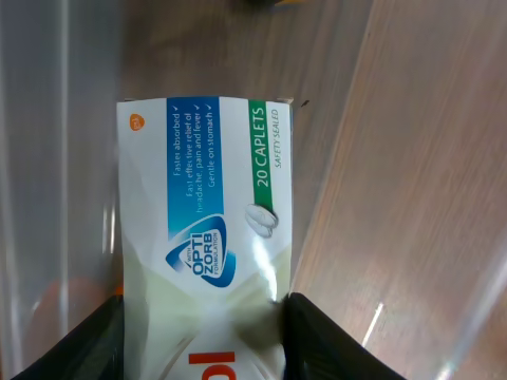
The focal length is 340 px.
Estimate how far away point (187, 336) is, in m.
0.086
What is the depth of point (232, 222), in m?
0.089
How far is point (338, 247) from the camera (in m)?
0.204
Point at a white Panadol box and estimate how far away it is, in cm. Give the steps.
Location: (205, 146)
Edge pixels: (123, 238), (290, 238)
Size in the image = 290 − 123 = 167 px
Real size ≈ 4.4 cm
Depth = focal length × real size ÷ size in the image = 340 × 4.4 ÷ 167 = 9.0 cm
